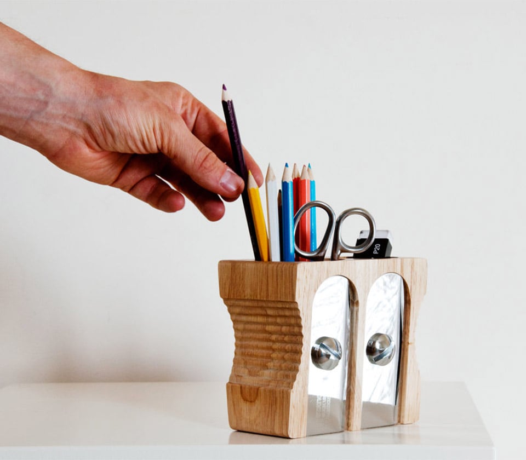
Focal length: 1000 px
How much distance lies between the yellow pencil at x=257, y=217 and the red pencil at x=307, y=214, point to point in inches? Number only.
Answer: 1.4
Determine whether the wooden desk caddy at x=289, y=338 is wider than 3 in. Return a boolean.
Answer: True
To pick up the white pencil at x=272, y=216, how wide is it across in inches? Number only.
Answer: 0.3
will need to grip the yellow pencil at x=257, y=217, how wide is it
Give it in inches. Number only.
Answer: 0.3
